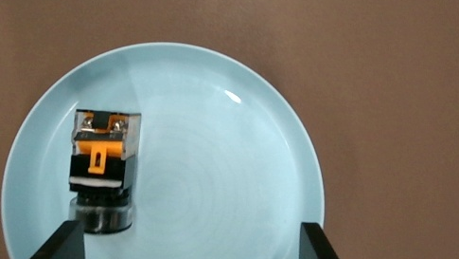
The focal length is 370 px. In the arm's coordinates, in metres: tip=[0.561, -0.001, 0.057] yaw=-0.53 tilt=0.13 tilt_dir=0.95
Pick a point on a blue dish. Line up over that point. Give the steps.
Blue dish: pixel (227, 185)
Where the gripper would land: (197, 209)
Gap right in the image ~ 0.018 m
Gap up in the image ~ 0.014 m
Image right, in the arm's axes = (cos(yaw), sin(yaw)) = (cos(-0.53), sin(-0.53)) = (0.863, -0.506)
Image up, in the arm's axes = (-sin(yaw), cos(yaw)) = (0.506, 0.863)
Move = gap right * image right + gap up * image up = 0.018 * (0.863, -0.506) + 0.014 * (0.506, 0.863) = (0.023, 0.003) m
Target = tip + move = (0.561, -0.001) + (0.023, 0.003) = (0.584, 0.002) m
Distance to move = sqrt(0.023**2 + 0.003**2) = 0.023 m
Lined up before moving (within 0.02 m)? 0.023 >= 0.02, so no
